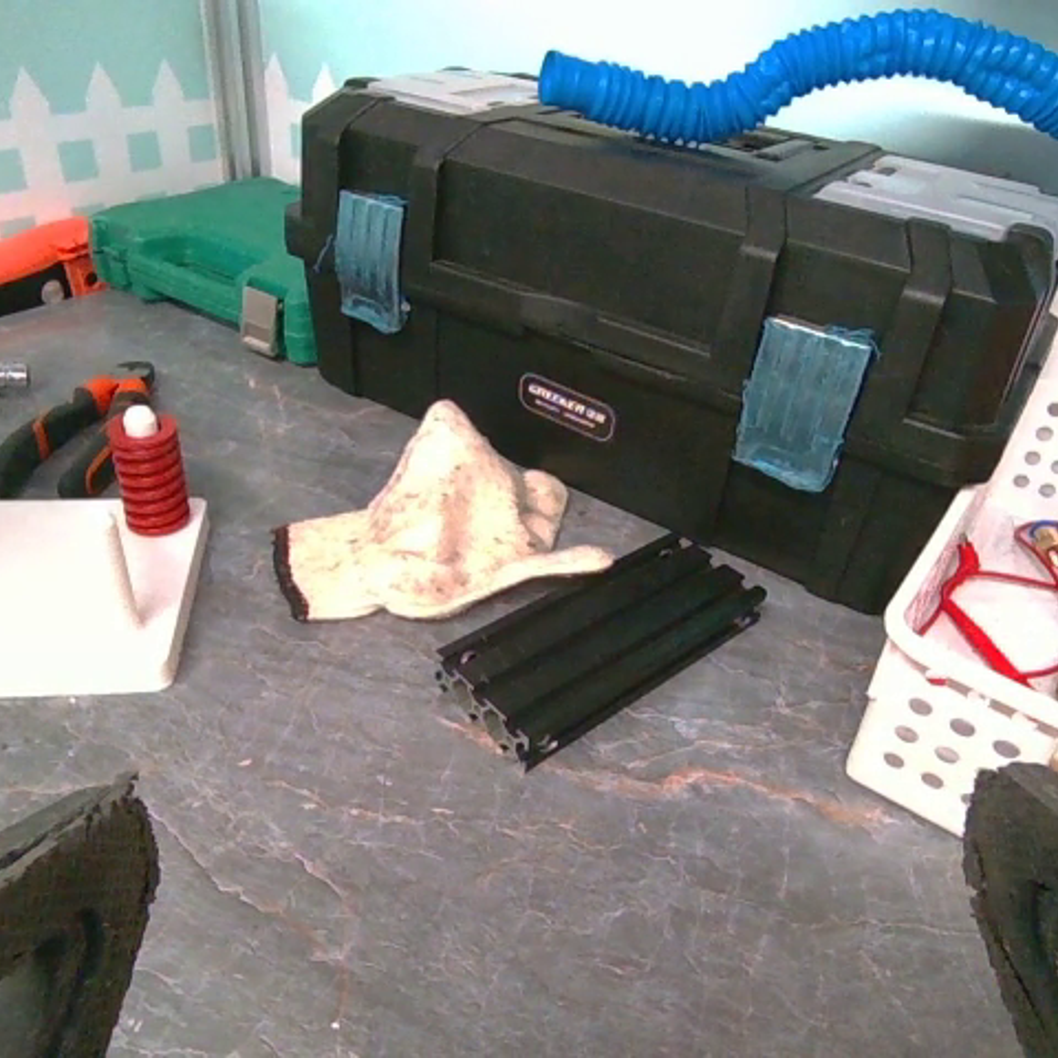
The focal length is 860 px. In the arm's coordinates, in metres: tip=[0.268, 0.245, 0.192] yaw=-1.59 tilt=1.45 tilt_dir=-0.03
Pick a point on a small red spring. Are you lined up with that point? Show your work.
Small red spring: at (148, 463)
Where the gripper would land, going straight down: below the image
Offset right in the image ≈ -0.161 m
Offset up in the image ≈ 0.264 m
Image right, in the arm's axes = (cos(yaw), sin(yaw)) = (cos(-1.59), sin(-1.59)) = (-0.019, -1.000)
Image up, in the arm's axes = (-sin(yaw), cos(yaw)) = (1.000, -0.019)
Move = offset right * image right + offset up * image up = -0.161 * (-0.019, -1.000) + 0.264 * (1.000, -0.019) = (0.267, 0.156) m
New position = tip + move = (0.268, 0.245) + (0.267, 0.156) = (0.535, 0.401) m
Length of the move = sqrt(0.267^2 + 0.156^2) = 0.309 m
Lined up (within 0.02 m)? 0.309 >= 0.02, so no
